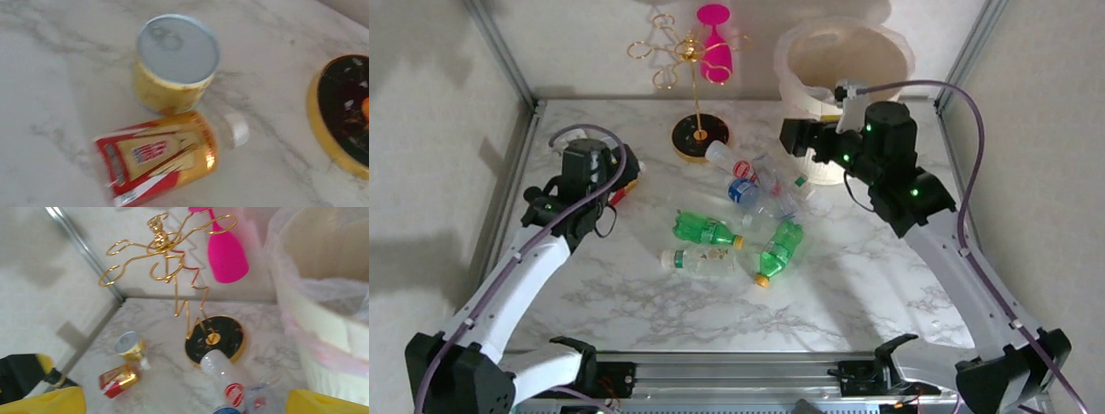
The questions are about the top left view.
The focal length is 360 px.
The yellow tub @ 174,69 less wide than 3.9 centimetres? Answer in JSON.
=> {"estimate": false}
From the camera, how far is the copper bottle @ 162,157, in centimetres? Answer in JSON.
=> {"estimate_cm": 27.5}
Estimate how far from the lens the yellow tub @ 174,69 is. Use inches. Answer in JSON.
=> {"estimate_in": 12.1}
